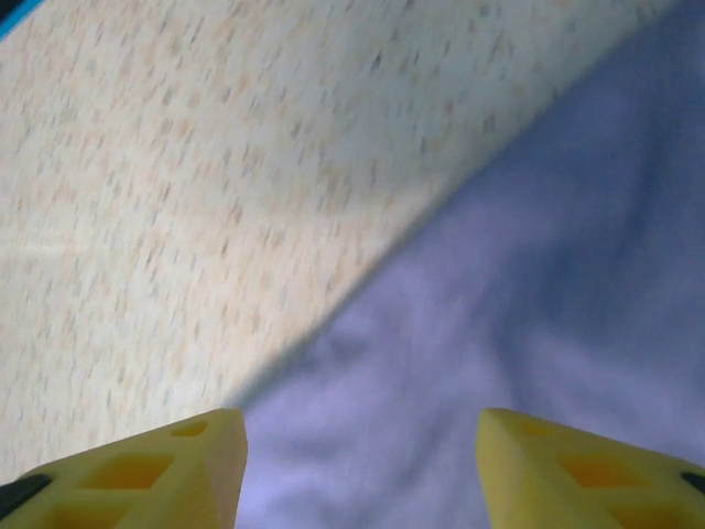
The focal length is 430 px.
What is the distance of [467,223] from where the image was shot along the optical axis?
11.6 centimetres

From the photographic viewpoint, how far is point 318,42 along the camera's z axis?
128 mm

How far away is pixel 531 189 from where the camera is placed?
0.108 meters

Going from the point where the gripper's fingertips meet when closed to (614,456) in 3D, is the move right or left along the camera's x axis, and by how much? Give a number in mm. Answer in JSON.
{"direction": "right", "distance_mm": 40}

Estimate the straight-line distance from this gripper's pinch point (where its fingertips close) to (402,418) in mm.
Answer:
45

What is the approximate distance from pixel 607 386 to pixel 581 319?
0.018 m

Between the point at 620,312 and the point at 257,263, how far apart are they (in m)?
0.110

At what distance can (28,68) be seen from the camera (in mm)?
194

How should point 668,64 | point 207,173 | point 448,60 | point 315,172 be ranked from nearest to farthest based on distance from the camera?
1. point 668,64
2. point 448,60
3. point 315,172
4. point 207,173

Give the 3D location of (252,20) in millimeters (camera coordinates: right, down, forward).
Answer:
(-33, -80, 137)

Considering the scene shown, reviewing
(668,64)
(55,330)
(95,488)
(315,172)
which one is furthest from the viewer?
(55,330)

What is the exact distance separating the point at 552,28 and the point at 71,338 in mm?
235

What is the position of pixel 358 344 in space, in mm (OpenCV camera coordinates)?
(1, 24, 137)

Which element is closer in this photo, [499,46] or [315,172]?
[499,46]

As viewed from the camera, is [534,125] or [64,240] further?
[64,240]

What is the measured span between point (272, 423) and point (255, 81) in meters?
0.120

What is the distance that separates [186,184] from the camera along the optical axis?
0.527ft

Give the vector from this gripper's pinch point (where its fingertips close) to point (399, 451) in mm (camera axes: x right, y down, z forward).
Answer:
(13, 23, 43)

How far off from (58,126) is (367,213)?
6.14 inches

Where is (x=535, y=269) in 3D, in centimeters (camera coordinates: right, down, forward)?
(4.7, 0.0, 11.0)

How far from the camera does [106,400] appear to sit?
0.205m

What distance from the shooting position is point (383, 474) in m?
0.140

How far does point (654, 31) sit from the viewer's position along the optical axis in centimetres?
9.2

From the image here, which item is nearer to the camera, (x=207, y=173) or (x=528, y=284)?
(x=528, y=284)

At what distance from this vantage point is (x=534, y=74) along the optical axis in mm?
104

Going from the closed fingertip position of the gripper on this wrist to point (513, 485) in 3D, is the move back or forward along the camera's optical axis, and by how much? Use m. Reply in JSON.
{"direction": "back", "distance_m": 0.020}

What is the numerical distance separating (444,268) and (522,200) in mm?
27
